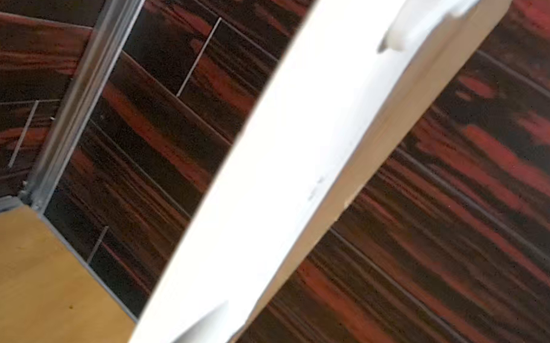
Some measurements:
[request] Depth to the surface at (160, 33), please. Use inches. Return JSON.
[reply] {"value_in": 19.1}
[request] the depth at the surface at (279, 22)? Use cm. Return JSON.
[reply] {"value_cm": 44.9}
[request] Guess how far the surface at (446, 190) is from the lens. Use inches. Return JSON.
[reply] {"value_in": 17.4}
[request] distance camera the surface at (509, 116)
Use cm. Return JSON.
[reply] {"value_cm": 41.9}
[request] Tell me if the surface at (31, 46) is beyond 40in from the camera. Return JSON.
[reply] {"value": false}
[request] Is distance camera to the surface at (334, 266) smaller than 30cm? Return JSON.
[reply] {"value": false}
